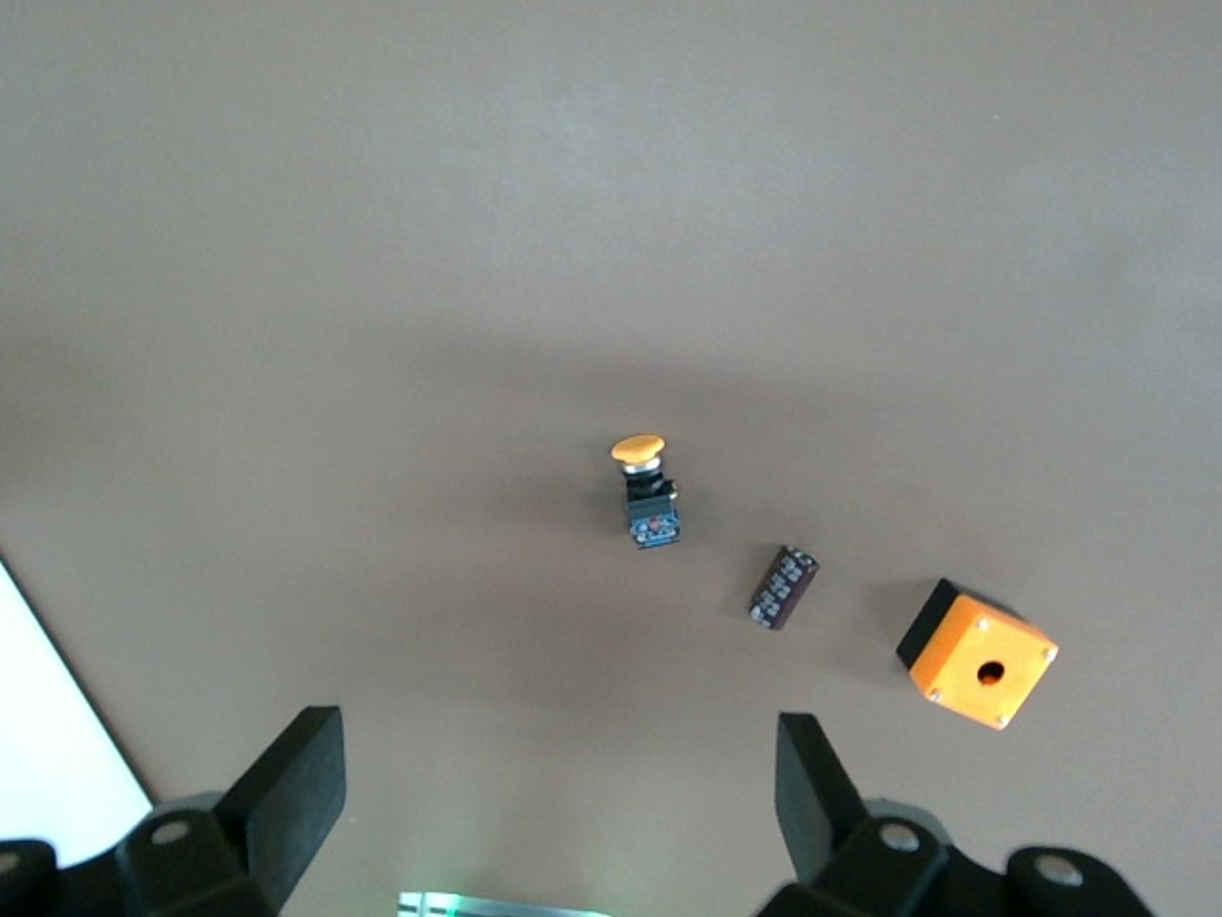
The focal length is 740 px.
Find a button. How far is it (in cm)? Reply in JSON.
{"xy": [650, 495], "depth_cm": 54.5}
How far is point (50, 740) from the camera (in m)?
0.605
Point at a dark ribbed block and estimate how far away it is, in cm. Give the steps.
Pixel: (783, 585)
Edges: (760, 625), (802, 552)
Size in the image = sqrt((802 - 760)^2 + (625 - 552)^2) = 84 px
True size ≈ 6.6 cm
Depth = focal length * true size / size in the image = 740 * 6.6 / 84 = 58.1 cm
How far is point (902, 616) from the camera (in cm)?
60.1
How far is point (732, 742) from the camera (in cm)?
63.5
